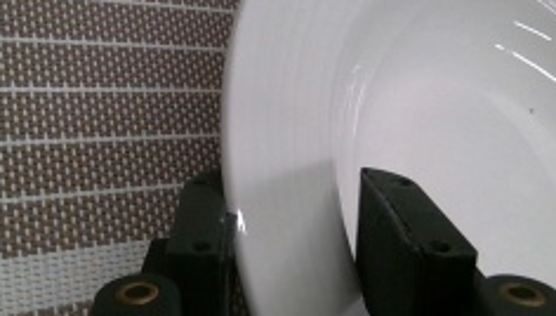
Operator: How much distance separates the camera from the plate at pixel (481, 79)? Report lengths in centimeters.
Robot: 17.9 centimetres
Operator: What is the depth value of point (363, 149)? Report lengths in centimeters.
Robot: 14.2 centimetres
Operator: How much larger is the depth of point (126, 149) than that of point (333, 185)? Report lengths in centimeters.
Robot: 2.5 centimetres
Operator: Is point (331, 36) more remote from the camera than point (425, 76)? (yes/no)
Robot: no
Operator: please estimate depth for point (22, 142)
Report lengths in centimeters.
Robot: 11.0 centimetres
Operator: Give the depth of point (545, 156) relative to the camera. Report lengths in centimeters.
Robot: 18.8 centimetres
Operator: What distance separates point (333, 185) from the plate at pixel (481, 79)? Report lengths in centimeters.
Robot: 10.6 centimetres
